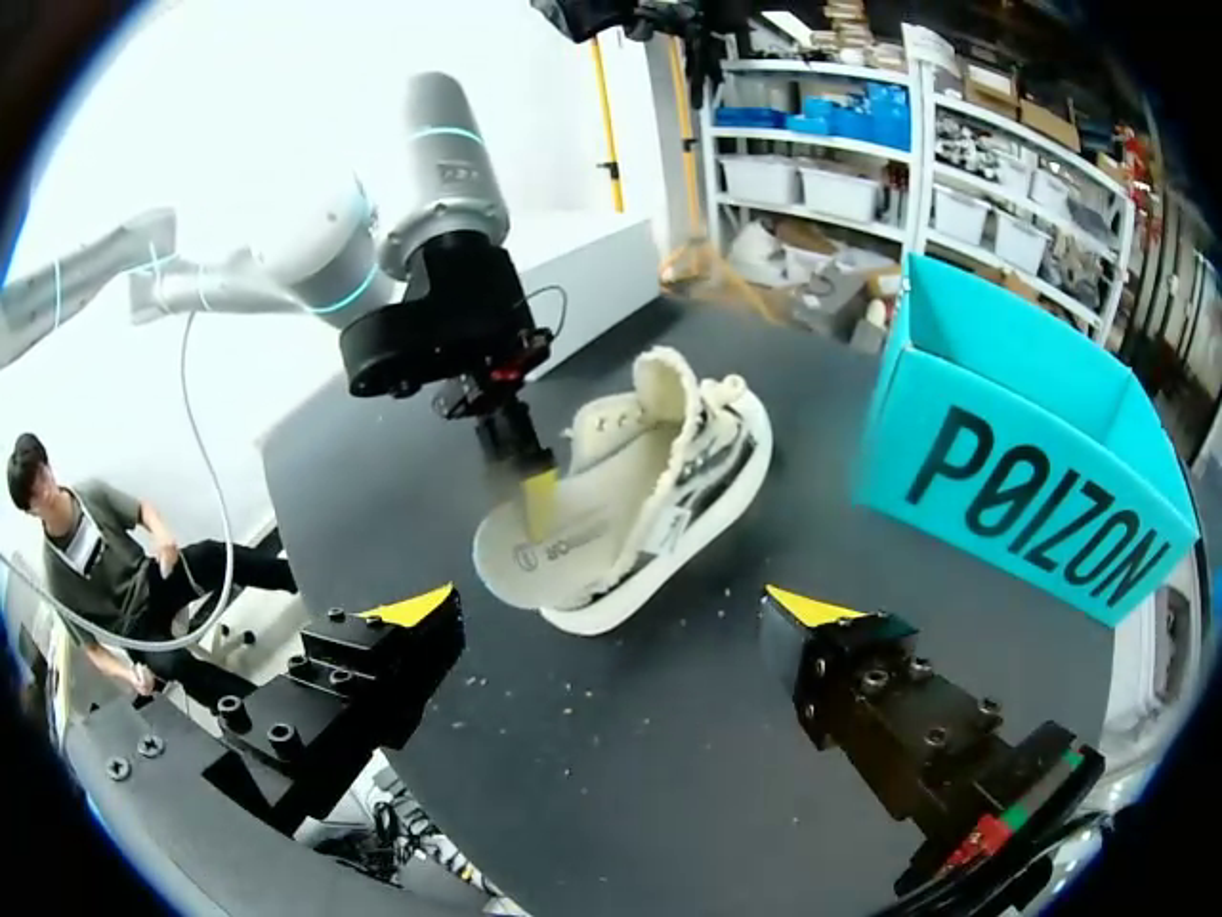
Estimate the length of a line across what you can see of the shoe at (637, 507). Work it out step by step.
Actual span ≈ 12.1 cm
Edges: (569, 433), (685, 560)
Span in the image = √((685 − 569)² + (560 − 433)²) = 172 px
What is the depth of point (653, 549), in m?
0.256
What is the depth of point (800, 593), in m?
0.263
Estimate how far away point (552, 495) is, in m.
0.231
